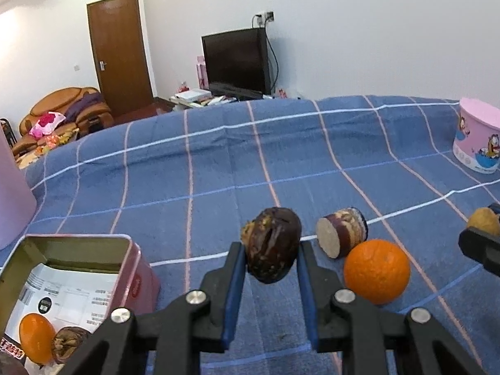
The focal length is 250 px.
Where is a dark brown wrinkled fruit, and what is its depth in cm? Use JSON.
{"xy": [273, 249], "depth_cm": 10.7}
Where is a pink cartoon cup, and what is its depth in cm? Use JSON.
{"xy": [483, 135], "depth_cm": 24.6}
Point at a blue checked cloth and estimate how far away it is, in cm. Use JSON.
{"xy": [236, 167], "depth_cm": 30.0}
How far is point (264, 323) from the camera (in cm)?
14.6
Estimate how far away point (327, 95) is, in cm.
132.9
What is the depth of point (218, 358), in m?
0.126
